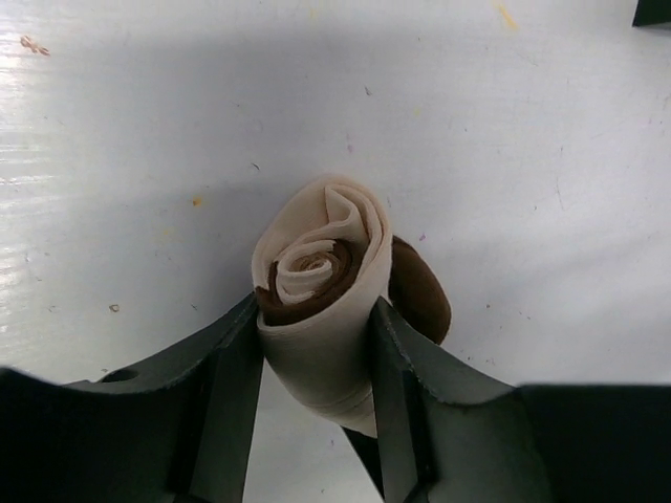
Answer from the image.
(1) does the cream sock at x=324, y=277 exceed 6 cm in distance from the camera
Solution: Yes.
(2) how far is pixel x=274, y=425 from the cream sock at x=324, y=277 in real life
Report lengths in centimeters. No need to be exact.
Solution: I get 8 cm.
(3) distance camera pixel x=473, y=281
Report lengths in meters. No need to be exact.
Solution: Its depth is about 0.21 m.
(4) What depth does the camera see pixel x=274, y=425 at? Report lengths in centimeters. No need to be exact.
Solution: Around 18 cm.
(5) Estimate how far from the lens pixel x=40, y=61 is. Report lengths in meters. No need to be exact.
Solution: Somewhere near 0.10 m.
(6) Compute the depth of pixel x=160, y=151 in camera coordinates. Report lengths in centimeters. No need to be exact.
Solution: Somewhere near 12 cm.
